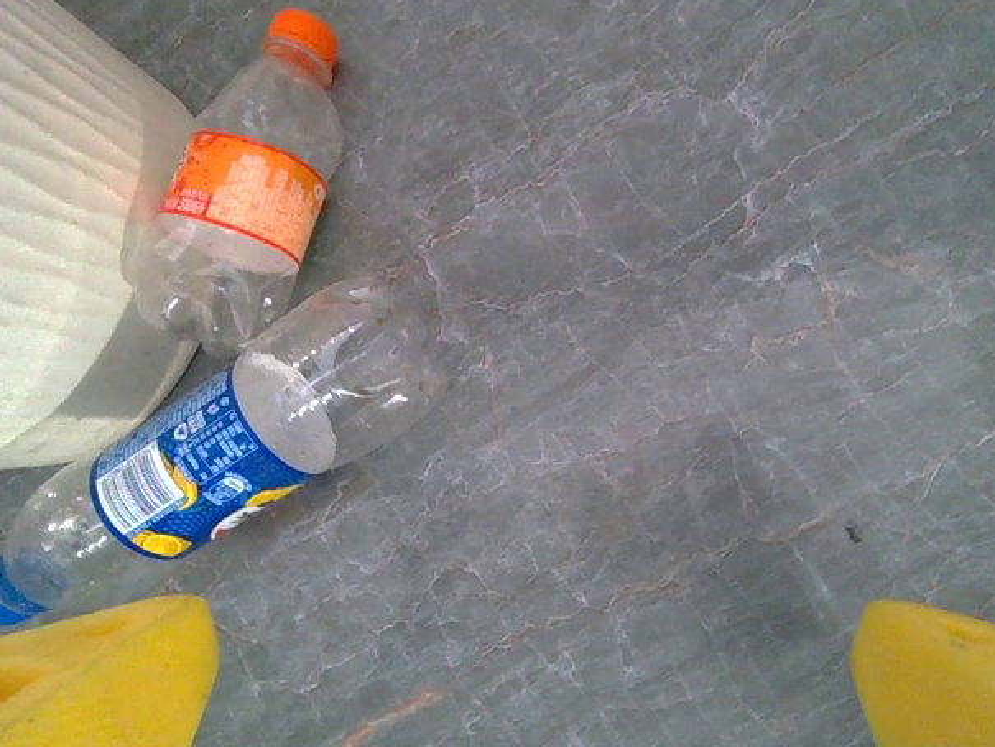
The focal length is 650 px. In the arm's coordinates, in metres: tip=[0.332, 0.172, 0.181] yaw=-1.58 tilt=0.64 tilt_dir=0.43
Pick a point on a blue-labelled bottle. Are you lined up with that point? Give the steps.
Blue-labelled bottle: at (231, 448)
Where the gripper would land if lowered vertically: (663, 525)
Error right in the picture ≈ -0.150 m
Error up in the picture ≈ 0.030 m
Picture right, in the arm's axes = (cos(yaw), sin(yaw)) = (cos(-1.58), sin(-1.58)) = (-0.009, -1.000)
Picture up, in the arm's axes = (-sin(yaw), cos(yaw)) = (1.000, -0.009)
Move = error right × picture right + error up × picture up = -0.150 × (-0.009, -1.000) + 0.030 × (1.000, -0.009) = (0.031, 0.150) m
New position = tip + move = (0.332, 0.172) + (0.031, 0.150) = (0.363, 0.322) m
Distance to move = √(0.031² + 0.150²) = 0.153 m
Lined up (within 0.02 m)? 0.153 ≥ 0.02, so no
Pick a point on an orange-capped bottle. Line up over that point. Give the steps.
Orange-capped bottle: at (237, 186)
Where the gripper would land if lowered vertically: (663, 525)
Error right in the picture ≈ -0.161 m
Error up in the picture ≈ 0.136 m
Picture right, in the arm's axes = (cos(yaw), sin(yaw)) = (cos(-1.58), sin(-1.58)) = (-0.009, -1.000)
Picture up, in the arm's axes = (-sin(yaw), cos(yaw)) = (1.000, -0.009)
Move = error right × picture right + error up × picture up = -0.161 × (-0.009, -1.000) + 0.136 × (1.000, -0.009) = (0.137, 0.160) m
New position = tip + move = (0.332, 0.172) + (0.137, 0.160) = (0.469, 0.332) m
Distance to move = √(0.137² + 0.160²) = 0.211 m
Lined up already (within 0.02 m)? 0.211 ≥ 0.02, so no
